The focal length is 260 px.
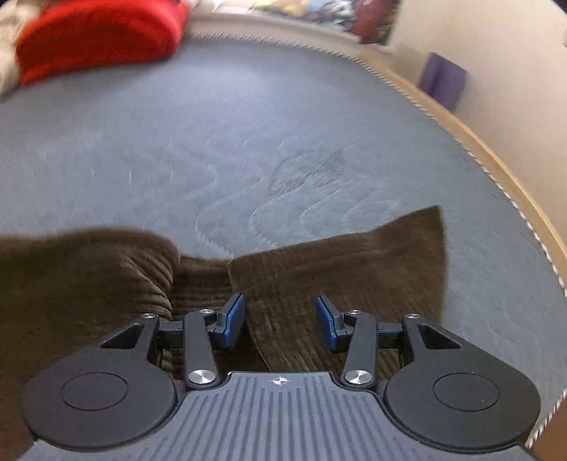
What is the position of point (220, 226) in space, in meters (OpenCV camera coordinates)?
(-0.053, -0.013, 0.239)

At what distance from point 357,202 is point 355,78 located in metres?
0.829

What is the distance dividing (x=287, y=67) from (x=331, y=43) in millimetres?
672

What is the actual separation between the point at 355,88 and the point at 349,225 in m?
0.679

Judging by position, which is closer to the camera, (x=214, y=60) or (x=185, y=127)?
(x=185, y=127)

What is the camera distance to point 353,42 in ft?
3.633

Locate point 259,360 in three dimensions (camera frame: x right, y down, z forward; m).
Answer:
(-0.010, 0.065, 0.133)

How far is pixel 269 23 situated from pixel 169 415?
145.7 cm

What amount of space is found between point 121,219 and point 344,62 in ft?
4.333

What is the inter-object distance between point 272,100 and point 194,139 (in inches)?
9.44

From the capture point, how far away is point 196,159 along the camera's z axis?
0.304m

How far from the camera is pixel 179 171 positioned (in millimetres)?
283

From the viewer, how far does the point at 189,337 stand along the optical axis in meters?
0.077

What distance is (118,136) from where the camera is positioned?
31.9 cm

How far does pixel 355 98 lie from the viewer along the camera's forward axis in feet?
2.063

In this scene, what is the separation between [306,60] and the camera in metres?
0.892

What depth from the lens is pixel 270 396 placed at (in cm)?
5.3

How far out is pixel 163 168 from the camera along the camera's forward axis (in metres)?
0.282

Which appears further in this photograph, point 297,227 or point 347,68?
point 347,68

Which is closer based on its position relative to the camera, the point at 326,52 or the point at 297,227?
the point at 297,227

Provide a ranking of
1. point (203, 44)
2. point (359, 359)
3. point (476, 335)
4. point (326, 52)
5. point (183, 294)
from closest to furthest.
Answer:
point (359, 359), point (183, 294), point (476, 335), point (203, 44), point (326, 52)

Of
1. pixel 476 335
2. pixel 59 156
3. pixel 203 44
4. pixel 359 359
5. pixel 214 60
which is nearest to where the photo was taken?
pixel 359 359

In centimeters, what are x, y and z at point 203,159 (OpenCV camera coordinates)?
(-9.1, -10.0, 30.5)
